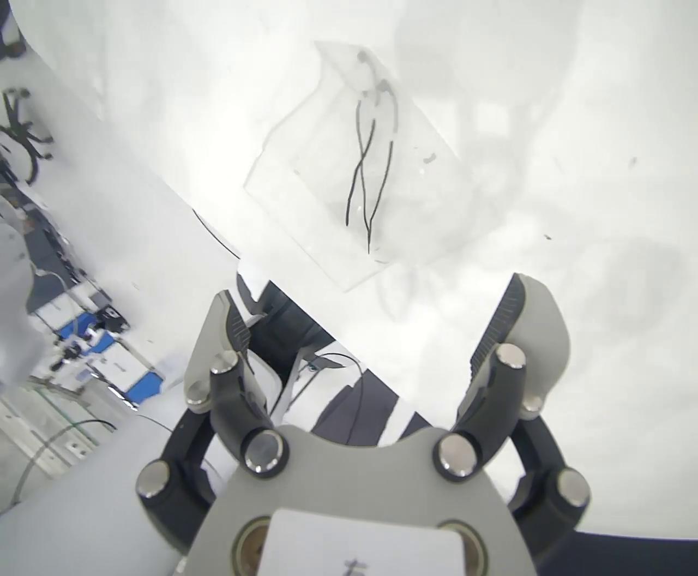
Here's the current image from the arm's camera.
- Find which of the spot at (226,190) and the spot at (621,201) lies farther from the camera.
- The spot at (226,190).
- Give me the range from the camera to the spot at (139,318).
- 300.3 centimeters.
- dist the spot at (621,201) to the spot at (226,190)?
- 26.4 centimeters.
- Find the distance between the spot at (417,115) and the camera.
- 12.9 centimeters.
